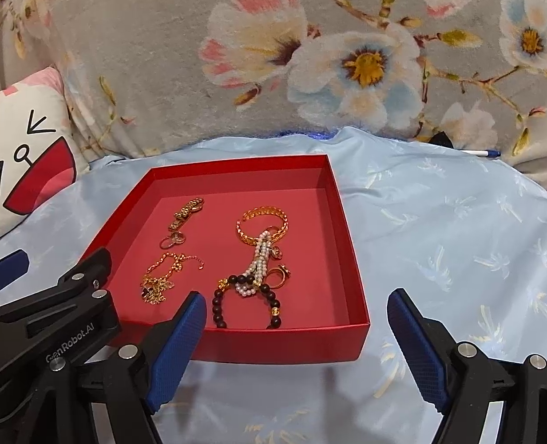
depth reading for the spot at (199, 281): 9.8 inches.
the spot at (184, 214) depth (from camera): 12.9 inches.
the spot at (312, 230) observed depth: 11.5 inches.
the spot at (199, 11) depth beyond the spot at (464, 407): 10.9 inches.
